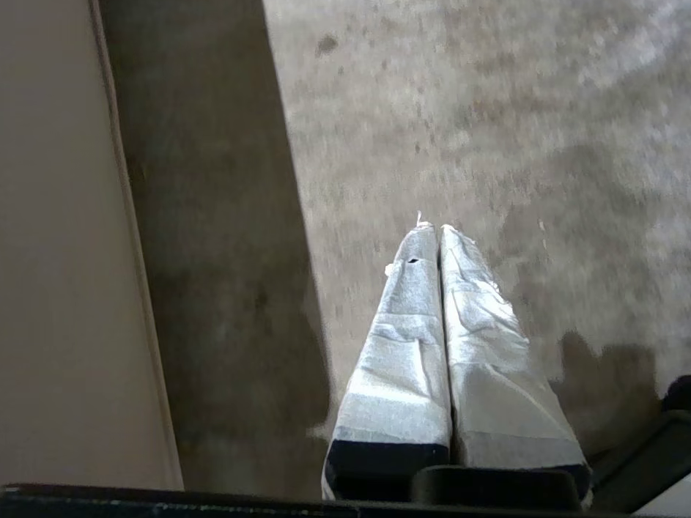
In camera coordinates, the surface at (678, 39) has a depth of 54.0 cm.
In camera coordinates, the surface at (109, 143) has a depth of 44.5 cm.
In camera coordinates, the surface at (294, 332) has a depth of 59.6 cm.
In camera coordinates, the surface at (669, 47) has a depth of 54.2 cm.
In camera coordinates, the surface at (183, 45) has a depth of 62.4 cm.
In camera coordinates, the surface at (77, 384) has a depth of 33.5 cm.
